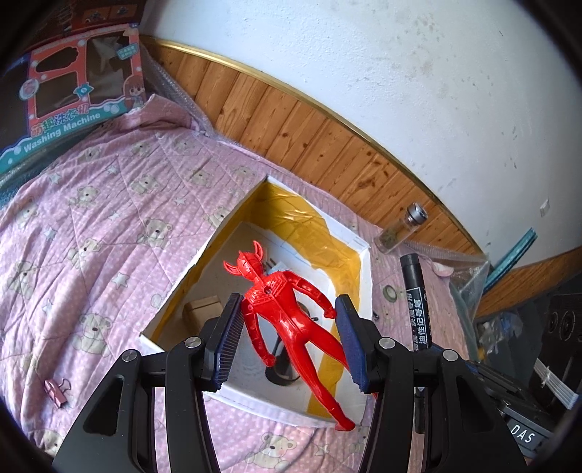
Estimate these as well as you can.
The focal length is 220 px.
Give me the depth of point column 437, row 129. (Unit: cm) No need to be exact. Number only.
51
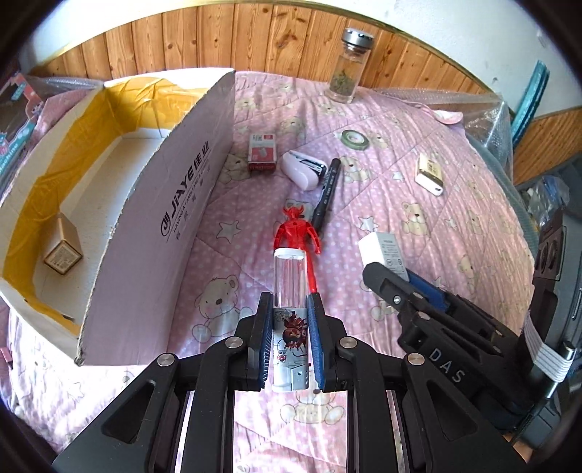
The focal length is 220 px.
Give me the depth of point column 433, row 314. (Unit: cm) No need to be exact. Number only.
10
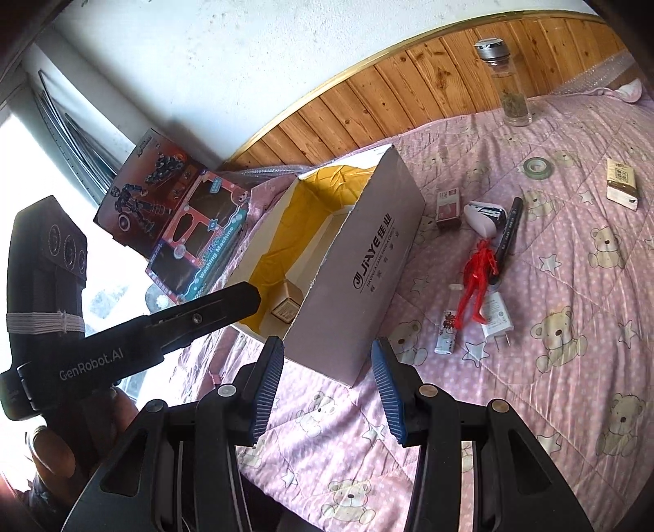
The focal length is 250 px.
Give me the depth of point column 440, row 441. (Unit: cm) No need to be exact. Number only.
5
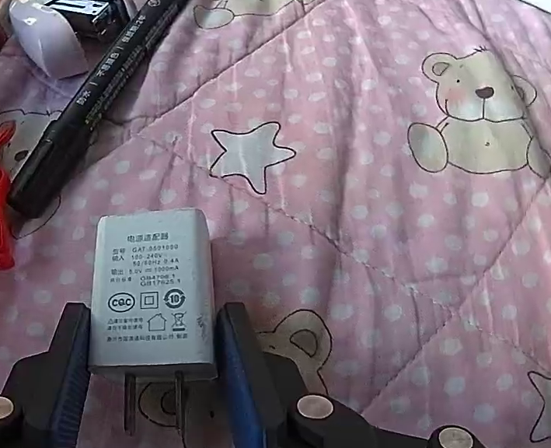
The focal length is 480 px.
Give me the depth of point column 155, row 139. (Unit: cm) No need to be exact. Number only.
16
